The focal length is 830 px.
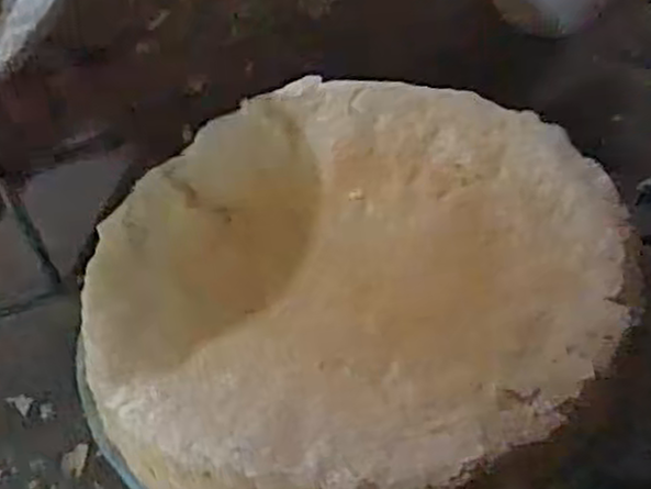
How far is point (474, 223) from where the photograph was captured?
0.959 meters

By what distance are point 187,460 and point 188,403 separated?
61mm

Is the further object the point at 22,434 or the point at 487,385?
the point at 22,434

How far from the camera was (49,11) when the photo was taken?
98.0 centimetres

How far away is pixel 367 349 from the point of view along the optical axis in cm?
86.8

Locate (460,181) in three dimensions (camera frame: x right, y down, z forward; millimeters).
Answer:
(165, -75, 1009)

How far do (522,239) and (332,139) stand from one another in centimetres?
30.3

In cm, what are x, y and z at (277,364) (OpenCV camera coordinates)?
(-5.0, 12.6, 86.0)

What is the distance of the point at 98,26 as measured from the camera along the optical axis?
2.079m

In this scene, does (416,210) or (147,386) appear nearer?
(147,386)

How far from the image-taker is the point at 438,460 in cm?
75.2

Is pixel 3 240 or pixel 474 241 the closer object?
pixel 474 241

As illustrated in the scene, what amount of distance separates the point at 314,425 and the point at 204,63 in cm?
139.7

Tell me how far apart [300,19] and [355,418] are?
1.446 metres

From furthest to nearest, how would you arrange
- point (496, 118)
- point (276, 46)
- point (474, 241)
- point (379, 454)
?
point (276, 46) → point (496, 118) → point (474, 241) → point (379, 454)

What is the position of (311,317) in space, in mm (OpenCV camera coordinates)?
(-15, 81, 908)

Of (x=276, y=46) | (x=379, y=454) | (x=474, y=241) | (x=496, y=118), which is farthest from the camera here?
(x=276, y=46)

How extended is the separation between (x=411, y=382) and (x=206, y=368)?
0.210 m

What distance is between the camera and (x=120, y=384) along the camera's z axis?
2.777 feet

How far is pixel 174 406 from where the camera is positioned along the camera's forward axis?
0.817 m

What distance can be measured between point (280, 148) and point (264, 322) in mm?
262

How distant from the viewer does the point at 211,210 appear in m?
1.043

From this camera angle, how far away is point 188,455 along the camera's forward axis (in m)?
0.783
